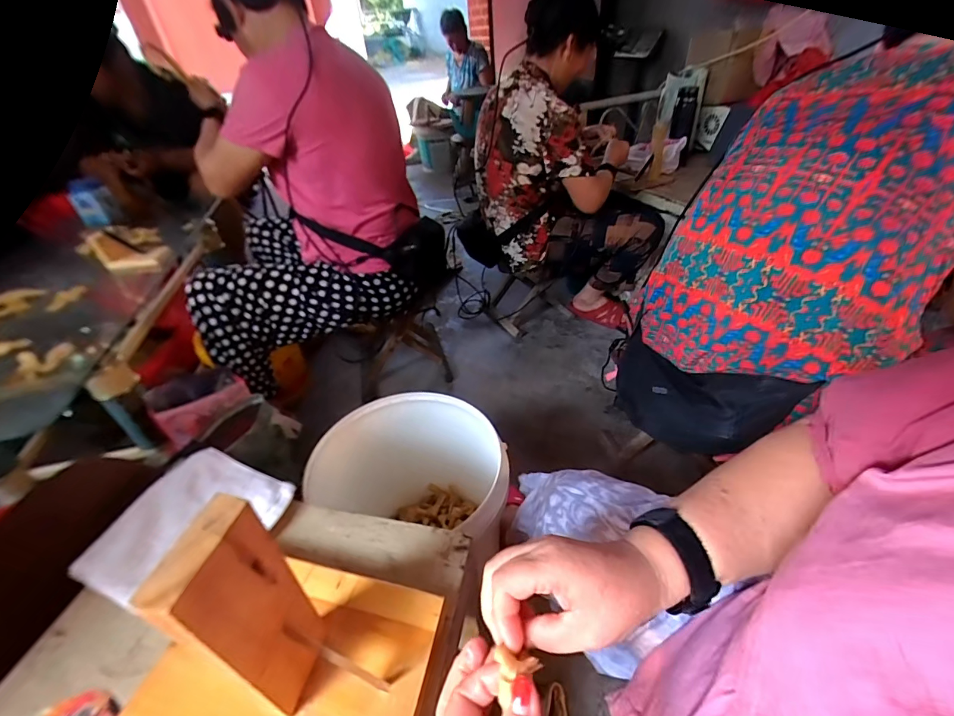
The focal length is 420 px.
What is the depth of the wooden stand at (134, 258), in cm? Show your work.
Opposite edges: (86, 238), (170, 258)
Physical span: about 21.0 cm
Span in the image = sqrt((170 - 86)^2 + (258 - 238)^2) = 86 px
Depth = focal length * physical span / span in the image = 420 * 21.0 / 86 = 102.6 cm
